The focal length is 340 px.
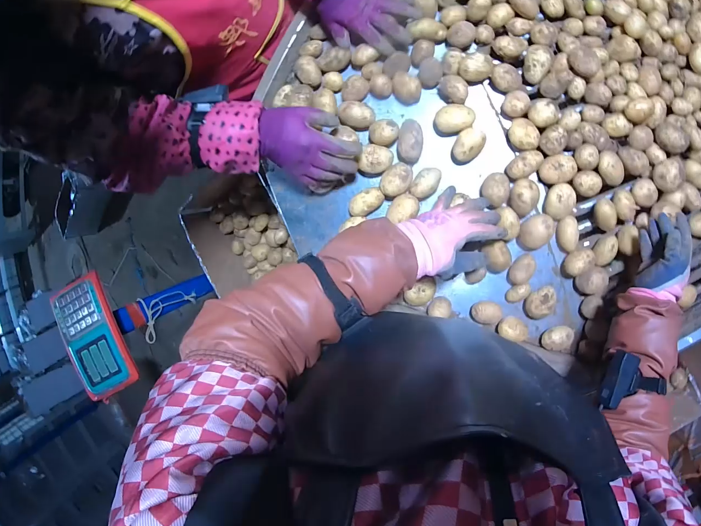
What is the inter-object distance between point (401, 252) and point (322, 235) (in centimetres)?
23.7

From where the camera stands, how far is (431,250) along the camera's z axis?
0.405 metres

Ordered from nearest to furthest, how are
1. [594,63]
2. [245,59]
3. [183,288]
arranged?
[594,63] < [245,59] < [183,288]

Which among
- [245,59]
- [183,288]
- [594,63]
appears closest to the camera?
[594,63]

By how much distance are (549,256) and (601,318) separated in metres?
0.146

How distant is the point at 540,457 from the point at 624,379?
24.3 cm

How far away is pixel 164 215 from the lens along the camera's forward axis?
1.720m

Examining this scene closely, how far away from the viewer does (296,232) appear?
60.6cm

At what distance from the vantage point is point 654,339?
0.276m

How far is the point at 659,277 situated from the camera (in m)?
0.293

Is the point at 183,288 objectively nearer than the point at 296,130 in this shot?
No

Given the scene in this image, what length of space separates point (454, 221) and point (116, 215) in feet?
7.760

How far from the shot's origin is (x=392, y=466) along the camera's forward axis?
16.1 cm

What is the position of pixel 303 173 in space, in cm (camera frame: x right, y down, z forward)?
(-7.2, -12.8, 48.0)

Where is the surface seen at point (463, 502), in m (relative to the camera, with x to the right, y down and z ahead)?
(0.046, 0.114, 0.122)

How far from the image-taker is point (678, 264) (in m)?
0.279

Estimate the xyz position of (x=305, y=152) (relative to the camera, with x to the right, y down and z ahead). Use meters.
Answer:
(-0.065, -0.148, 0.440)

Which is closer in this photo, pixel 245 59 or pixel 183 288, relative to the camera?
pixel 245 59

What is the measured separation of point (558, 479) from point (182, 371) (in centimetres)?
28.5

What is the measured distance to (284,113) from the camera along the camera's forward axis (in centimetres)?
42.9

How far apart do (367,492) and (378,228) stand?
0.308m

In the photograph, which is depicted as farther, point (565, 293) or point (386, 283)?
point (565, 293)

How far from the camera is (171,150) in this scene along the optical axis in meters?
0.392
